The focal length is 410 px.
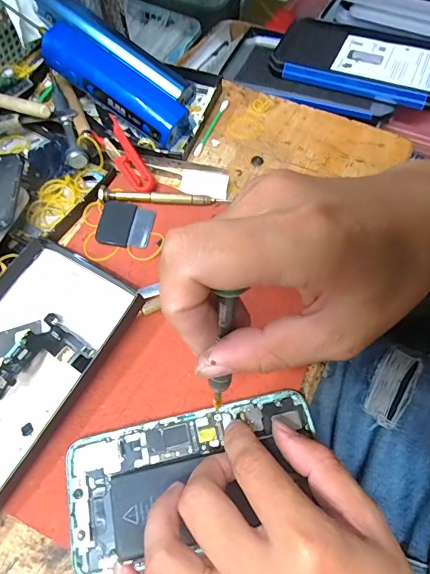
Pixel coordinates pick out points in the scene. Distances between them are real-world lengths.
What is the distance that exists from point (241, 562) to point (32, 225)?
0.892ft

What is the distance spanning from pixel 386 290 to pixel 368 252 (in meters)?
0.022

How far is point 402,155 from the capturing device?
14.14 inches

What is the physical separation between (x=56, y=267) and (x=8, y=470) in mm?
134

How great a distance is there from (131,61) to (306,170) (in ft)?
0.591

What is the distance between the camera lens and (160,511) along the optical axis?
19.9 cm

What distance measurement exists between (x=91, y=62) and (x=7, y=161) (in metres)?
0.107

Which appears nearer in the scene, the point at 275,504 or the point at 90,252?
the point at 275,504

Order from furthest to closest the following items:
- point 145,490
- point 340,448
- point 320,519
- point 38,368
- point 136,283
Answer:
point 340,448 > point 136,283 > point 38,368 > point 145,490 > point 320,519

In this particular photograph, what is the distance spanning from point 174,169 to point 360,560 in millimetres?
298

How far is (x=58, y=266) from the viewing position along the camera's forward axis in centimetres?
29.6

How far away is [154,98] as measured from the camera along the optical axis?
1.117 ft

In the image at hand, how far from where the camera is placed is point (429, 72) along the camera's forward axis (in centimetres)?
39.3

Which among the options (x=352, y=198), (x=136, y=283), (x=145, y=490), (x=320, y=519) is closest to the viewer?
(x=352, y=198)

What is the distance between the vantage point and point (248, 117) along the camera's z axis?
383 millimetres

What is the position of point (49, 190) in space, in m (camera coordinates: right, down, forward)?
(-0.137, -0.080, 0.339)

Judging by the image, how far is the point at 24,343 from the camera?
0.873 feet

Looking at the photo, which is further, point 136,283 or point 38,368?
point 136,283

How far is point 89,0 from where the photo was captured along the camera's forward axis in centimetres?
36.1

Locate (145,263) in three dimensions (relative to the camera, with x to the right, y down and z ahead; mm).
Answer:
(-53, -18, 311)

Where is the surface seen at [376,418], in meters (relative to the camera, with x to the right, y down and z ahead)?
(0.161, 0.132, 0.410)

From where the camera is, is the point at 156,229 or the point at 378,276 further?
the point at 156,229

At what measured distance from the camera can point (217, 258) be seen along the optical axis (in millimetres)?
134
